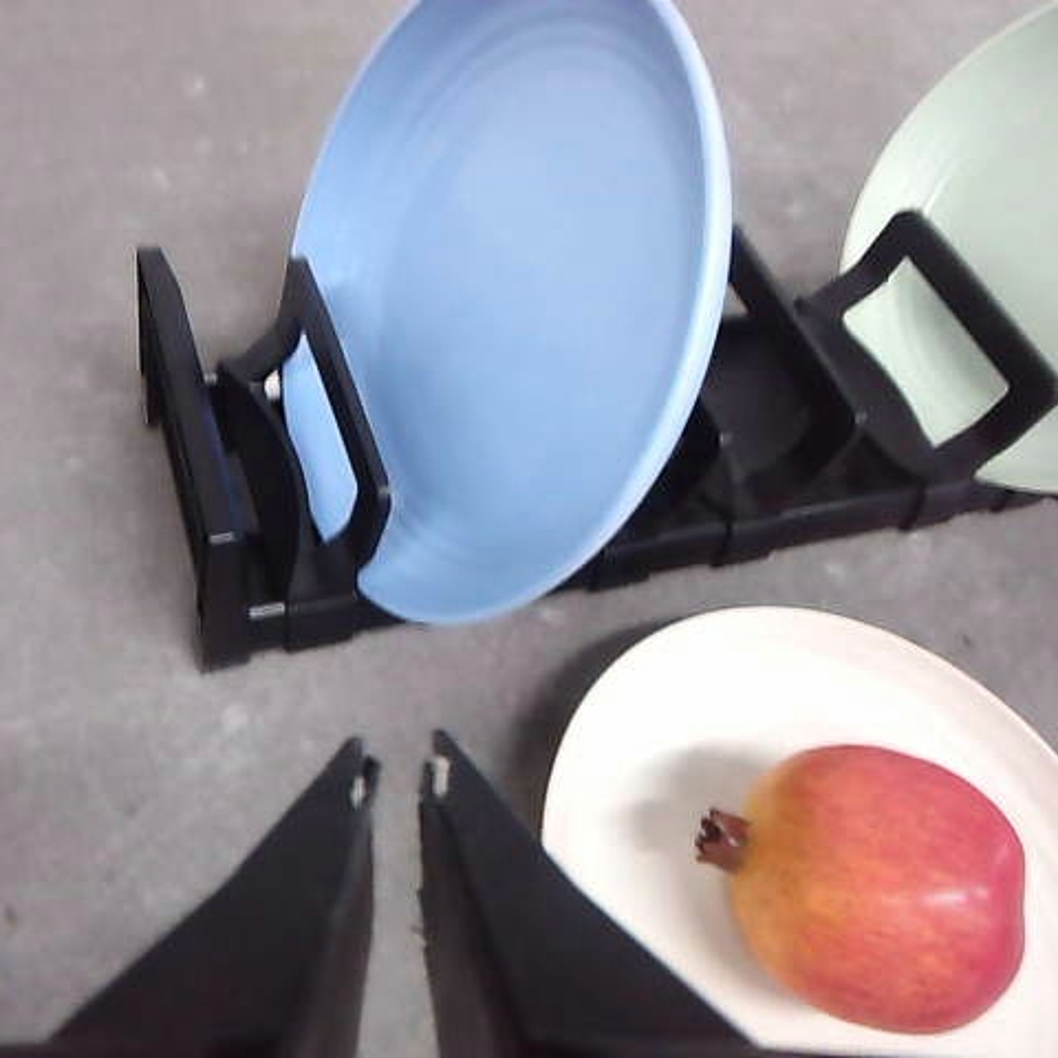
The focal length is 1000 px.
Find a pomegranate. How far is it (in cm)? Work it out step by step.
Position in the image: (878, 871)
Opposite edges: (767, 968), (994, 808)
Apparent span = √((994 − 767)² + (968 − 808)²) = 278 px
Real span ≈ 7.5 cm
Depth = focal length × real span ÷ apparent span = 1000 × 7.5 ÷ 278 = 27.0 cm
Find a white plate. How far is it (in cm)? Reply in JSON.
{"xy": [719, 695], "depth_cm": 35.8}
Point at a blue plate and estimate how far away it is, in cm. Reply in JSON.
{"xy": [514, 230], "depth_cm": 31.8}
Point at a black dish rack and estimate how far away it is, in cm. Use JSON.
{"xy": [803, 450], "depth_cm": 38.0}
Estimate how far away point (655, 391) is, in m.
0.252
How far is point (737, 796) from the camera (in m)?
0.348
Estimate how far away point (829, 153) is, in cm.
58.5
